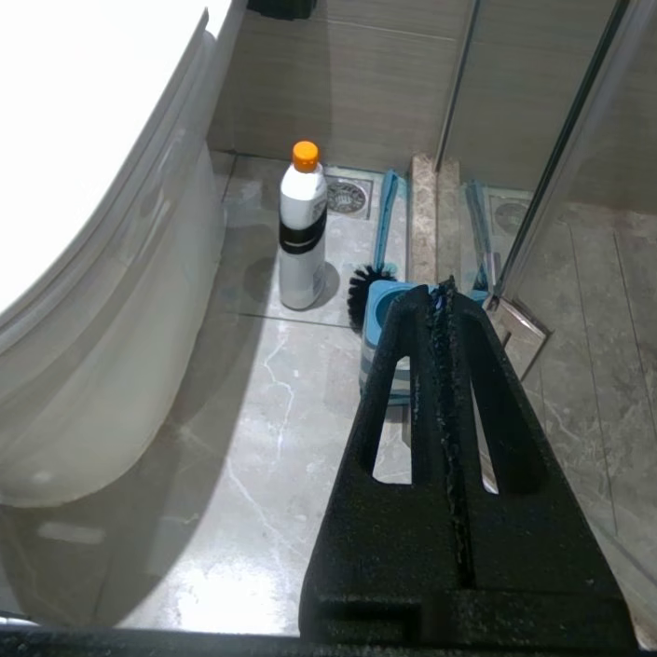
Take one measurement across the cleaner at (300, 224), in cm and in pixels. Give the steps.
Physical span ≈ 6.1 cm
Endpoints: (280, 224), (325, 225)
Span in the image = √((325 - 280)² + (225 - 224)²) = 45 px
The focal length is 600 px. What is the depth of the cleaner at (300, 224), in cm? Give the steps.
Depth = focal length × physical span / span in the image = 600 × 6.1 / 45 = 81.3 cm
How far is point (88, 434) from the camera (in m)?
0.620
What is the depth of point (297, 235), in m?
0.799
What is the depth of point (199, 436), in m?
0.783
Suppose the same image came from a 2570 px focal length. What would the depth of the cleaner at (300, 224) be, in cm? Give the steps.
Depth = focal length × physical span / span in the image = 2570 × 6.1 / 45 = 348.4 cm
